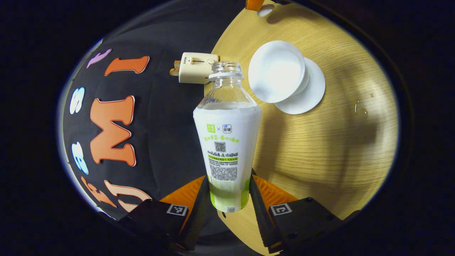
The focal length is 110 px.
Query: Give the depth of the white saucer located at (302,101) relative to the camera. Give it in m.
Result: 0.120 m
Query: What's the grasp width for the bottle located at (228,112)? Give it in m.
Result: 0.051 m
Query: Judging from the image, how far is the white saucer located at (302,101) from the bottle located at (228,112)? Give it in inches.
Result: 4.3 in
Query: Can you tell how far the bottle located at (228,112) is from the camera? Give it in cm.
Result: 7.9 cm
